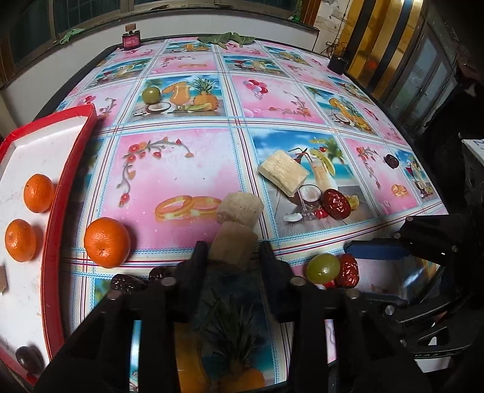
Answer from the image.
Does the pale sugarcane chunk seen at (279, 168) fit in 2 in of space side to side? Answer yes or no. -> yes
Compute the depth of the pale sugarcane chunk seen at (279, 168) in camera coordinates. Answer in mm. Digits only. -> 145
